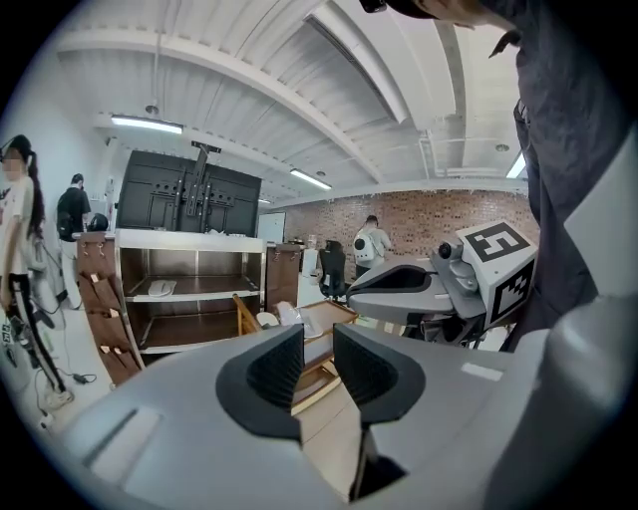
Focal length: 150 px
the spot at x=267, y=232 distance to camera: 3.70 meters
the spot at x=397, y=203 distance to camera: 3.20 meters
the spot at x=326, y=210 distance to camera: 4.62 meters
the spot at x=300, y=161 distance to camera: 3.22 meters
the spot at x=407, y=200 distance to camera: 3.04 meters
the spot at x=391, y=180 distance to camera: 3.33 meters
